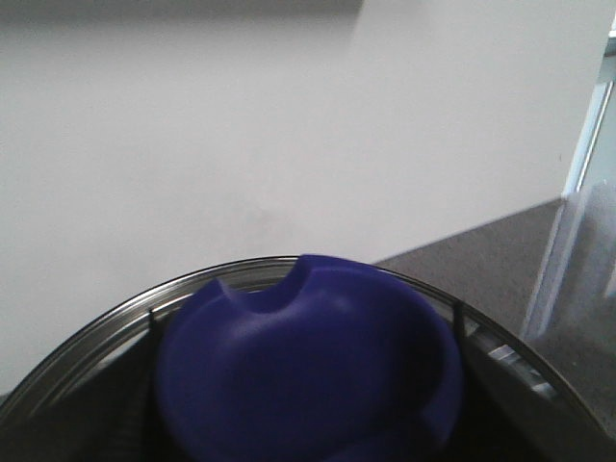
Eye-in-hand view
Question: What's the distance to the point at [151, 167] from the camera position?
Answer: 14.2 inches

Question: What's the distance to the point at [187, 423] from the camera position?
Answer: 3.0 inches

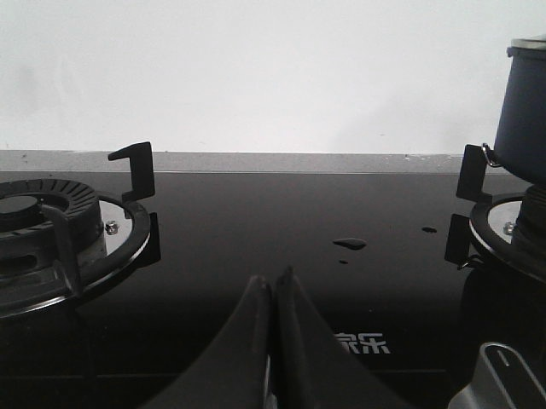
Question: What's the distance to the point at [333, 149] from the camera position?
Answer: 22.5 inches

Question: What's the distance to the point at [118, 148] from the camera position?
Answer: 22.0 inches

